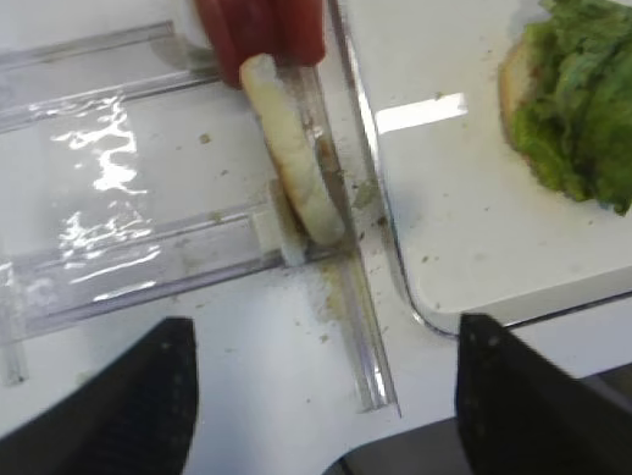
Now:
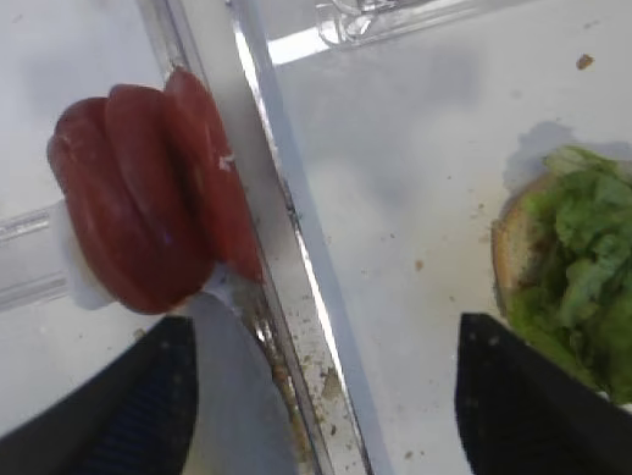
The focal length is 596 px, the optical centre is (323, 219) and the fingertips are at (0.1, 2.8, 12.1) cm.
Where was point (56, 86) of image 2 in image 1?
out of view
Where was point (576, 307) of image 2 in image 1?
[567, 92]
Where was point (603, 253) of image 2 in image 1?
[587, 48]
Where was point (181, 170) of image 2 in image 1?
out of view
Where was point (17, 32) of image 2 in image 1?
out of view
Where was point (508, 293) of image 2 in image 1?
[511, 114]
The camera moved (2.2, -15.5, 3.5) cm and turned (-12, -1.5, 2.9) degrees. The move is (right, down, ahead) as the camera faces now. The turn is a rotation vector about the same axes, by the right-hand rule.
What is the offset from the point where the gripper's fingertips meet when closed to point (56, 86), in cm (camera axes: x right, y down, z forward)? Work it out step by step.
Match in image 1: out of view, so can't triangulate
Depth by eye ≈ 24.6 cm
Right of the camera ≈ -10.9 cm
Down from the camera ≈ -5.4 cm
Offset = (right, down, depth) - fingertips = (-10.9, -5.4, 24.6) - (0.1, 2.8, 12.1) = (-11.0, -8.2, 12.5) cm
Is that point where the fingertips would close? no
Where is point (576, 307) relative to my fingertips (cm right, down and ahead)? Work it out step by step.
Match in image 1: (567, 92)
Lens distortion: small
Without the rotation = (567, 92) rotated by (12, 1.5, -2.9) degrees = (594, -63)
Shift in y = -63 - 307 = -370 px
Pixels from centre = -63 - 219 = -282 px
Depth = (focal length × move down - pixels from centre × move ahead) / shift = (596 × (-15.5) - (-282) × 3.5) / (-370) = (-9238 - (-987)) / (-370) = -8251 / (-370) = 22.3 cm
Right of the camera = (x - centre x) × depth / focal length = (576 - 323) × 22.3 / 596 = 9.5 cm
Down from the camera = (y - centre y) × depth / focal length = (307 - 219) × 22.3 / 596 = 3.3 cm
Offset = (right, down, depth) - fingertips = (9.5, 3.3, 22.3) - (0.1, 2.8, 12.1) = (9.4, 0.5, 10.2) cm
Is that point where the fingertips would close? no
